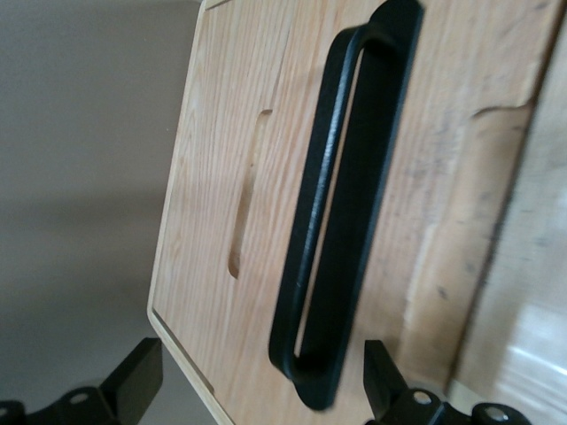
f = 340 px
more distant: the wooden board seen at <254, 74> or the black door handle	the wooden board
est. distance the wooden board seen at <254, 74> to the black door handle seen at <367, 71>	116 millimeters
